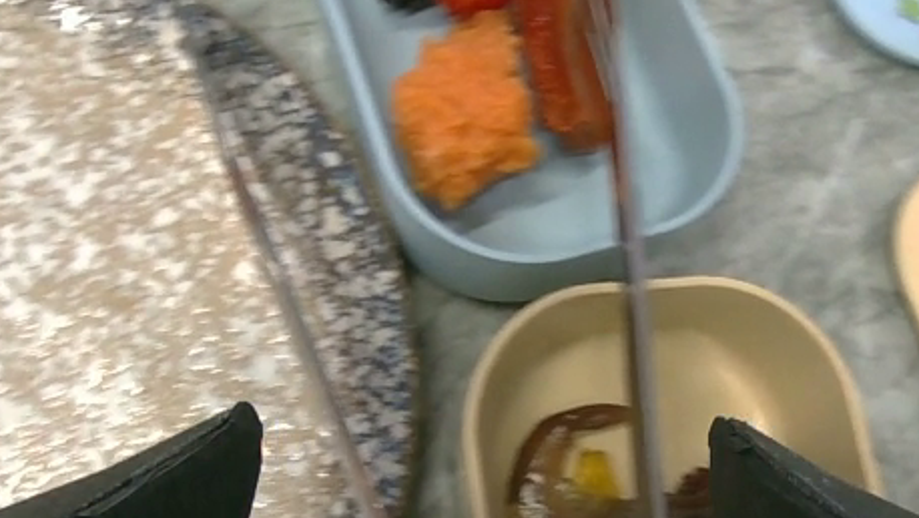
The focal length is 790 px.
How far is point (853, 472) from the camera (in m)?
0.20
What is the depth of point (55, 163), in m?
0.22
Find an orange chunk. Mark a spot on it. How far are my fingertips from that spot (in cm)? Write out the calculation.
Where the fingertips would meet: pixel (481, 432), depth ≈ 14.9 cm
Orange chunk: pixel (464, 103), depth ≈ 21.2 cm
Forward = object depth - fingertip depth = 21.2 - 14.9 = 6.3 cm
Right of the fingertips ≈ -0.7 cm
Down from the fingertips ≈ -8.1 cm
Distance = sqrt(forward^2 + right^2 + down^2) = sqrt(6.3^2 + (-0.7)^2 + (-8.1)^2) = 10.3 cm
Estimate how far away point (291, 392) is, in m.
0.21
